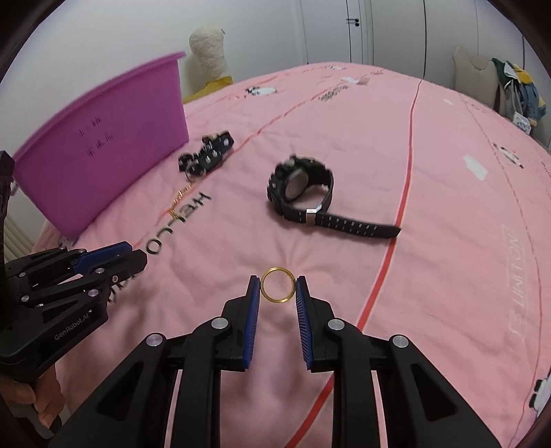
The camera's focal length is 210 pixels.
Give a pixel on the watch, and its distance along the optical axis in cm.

(303, 192), 22.8 centimeters

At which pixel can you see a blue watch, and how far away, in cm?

Not in the image.

